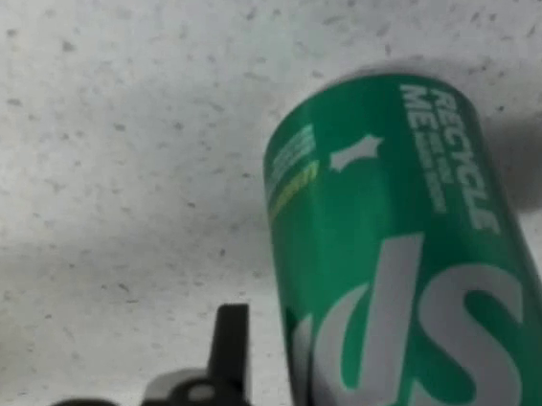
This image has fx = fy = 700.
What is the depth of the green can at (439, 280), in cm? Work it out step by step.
Real size ~ 5.3 cm
Opposite edges: (280, 304), (535, 267)
Size in pixels = sqrt((535 - 280)**2 + (304 - 267)**2) = 258 px
Distance = focal length * real size / size in pixels = 700 * 5.3 / 258 = 14.4 cm
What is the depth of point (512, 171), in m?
0.20
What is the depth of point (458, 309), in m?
0.13
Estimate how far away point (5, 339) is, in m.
0.24
